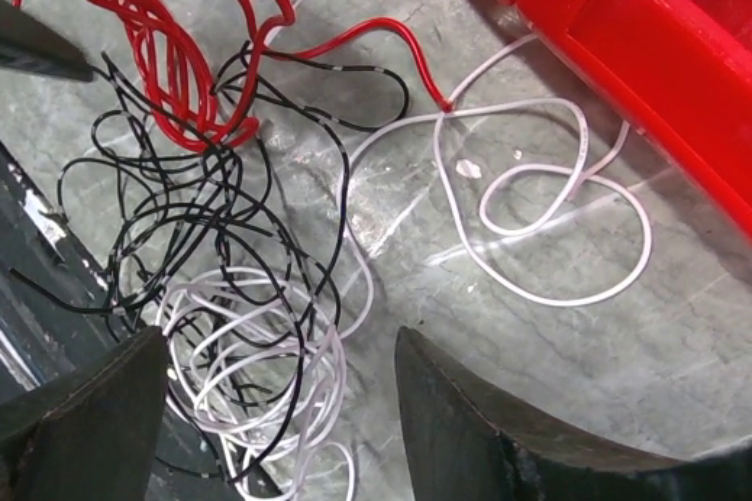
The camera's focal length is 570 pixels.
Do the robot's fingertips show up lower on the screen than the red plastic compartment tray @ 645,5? Yes.
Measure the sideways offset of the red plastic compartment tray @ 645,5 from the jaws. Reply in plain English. 0.078 metres to the right, approximately.
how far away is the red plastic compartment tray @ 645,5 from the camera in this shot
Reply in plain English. 0.119 metres.
